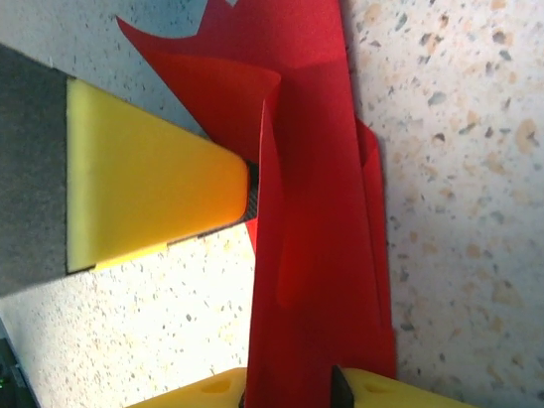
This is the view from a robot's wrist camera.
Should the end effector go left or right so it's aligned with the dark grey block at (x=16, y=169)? left
